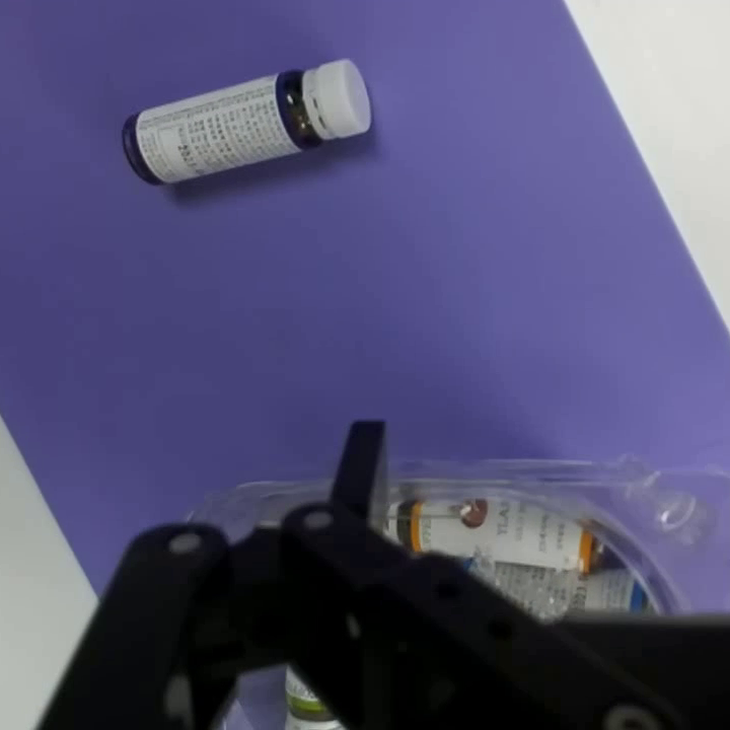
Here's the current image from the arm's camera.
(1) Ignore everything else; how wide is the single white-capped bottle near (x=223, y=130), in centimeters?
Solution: 2.4 cm
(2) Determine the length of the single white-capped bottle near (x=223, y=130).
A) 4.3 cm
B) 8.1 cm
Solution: B
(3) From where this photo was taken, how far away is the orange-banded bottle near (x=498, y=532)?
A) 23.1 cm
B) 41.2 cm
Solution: A
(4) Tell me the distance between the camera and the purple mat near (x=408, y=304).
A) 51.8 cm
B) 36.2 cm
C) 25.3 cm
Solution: C
